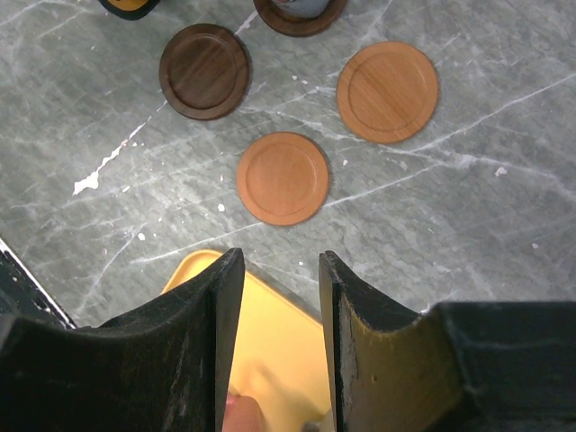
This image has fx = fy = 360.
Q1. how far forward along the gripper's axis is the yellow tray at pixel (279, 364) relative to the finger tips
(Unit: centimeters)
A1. Roughly 3.1 centimeters

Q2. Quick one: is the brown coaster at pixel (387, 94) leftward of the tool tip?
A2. No

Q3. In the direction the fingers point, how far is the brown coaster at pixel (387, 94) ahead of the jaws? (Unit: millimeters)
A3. Roughly 205 millimeters

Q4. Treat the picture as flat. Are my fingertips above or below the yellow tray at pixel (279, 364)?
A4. Above

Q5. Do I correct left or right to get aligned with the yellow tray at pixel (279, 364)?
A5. Left

